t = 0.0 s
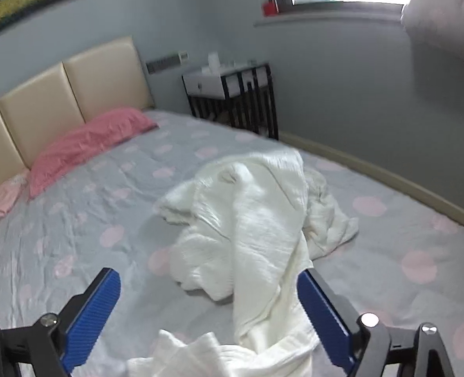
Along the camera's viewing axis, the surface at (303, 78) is 1325 mm out.
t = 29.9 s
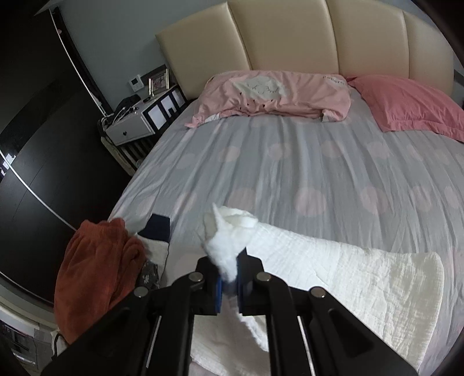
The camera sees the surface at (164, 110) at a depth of 906 mm.
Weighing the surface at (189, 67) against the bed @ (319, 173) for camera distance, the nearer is the bed @ (319, 173).
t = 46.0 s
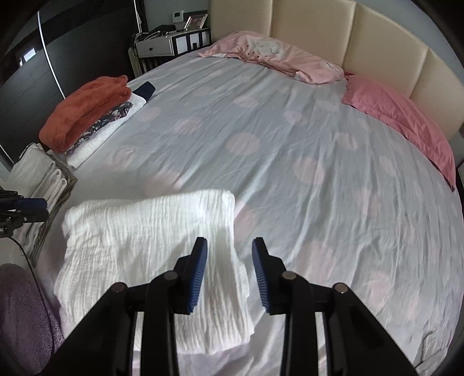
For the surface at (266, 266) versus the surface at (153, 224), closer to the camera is the surface at (266, 266).
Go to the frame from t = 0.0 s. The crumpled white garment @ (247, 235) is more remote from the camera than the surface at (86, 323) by 273 mm.
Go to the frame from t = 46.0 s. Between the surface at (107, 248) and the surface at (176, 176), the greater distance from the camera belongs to the surface at (176, 176).
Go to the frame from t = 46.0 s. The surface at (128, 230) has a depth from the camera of 216 mm.
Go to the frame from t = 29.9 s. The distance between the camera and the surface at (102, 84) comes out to 1026 mm.
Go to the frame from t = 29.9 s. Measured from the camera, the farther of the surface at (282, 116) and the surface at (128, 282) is the surface at (282, 116).
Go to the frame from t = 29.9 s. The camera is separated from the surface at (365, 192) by 299 mm.
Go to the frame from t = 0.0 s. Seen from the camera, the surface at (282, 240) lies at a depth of 338 mm.
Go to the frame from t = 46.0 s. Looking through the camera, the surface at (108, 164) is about 346 mm away.
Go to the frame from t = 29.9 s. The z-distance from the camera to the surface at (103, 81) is 1004 mm.
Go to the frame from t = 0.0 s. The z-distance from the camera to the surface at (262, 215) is 363 mm.
